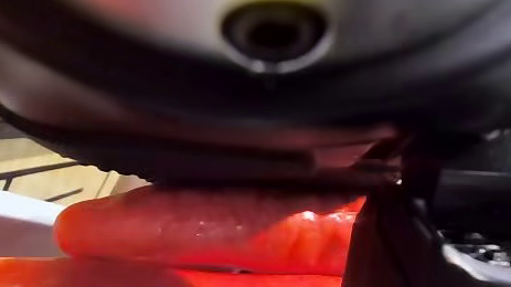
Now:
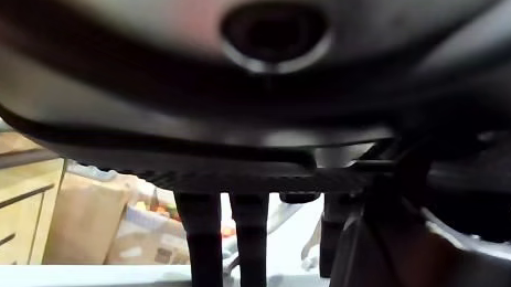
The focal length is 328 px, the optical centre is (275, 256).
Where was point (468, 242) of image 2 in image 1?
moved
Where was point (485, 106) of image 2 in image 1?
on the gripper
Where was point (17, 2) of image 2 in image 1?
on the gripper
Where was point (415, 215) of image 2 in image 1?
on the gripper
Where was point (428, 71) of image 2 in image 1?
on the gripper
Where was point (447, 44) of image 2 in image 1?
on the gripper
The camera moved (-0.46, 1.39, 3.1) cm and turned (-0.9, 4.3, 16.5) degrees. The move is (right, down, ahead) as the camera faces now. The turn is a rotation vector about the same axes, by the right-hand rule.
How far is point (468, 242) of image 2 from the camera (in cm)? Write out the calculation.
In image 1: it moved, so can't triangulate
Estimated depth: about 4.7 cm
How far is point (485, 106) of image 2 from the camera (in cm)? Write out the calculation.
In image 1: it moves with the camera, so can't triangulate
Estimated depth: about 4.9 cm
